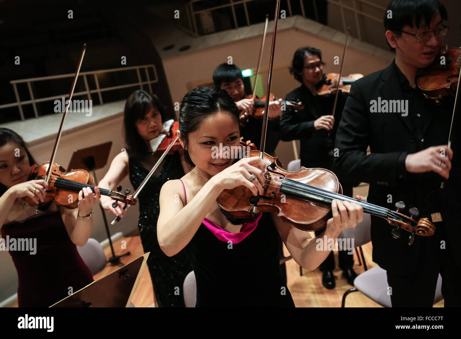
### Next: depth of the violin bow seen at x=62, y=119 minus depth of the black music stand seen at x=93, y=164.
-1.07 m

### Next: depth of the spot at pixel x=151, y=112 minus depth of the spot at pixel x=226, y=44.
-0.41 m

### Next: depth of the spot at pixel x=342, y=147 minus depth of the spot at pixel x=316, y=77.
-0.79 m

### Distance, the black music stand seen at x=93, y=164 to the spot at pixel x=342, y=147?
1.82 m

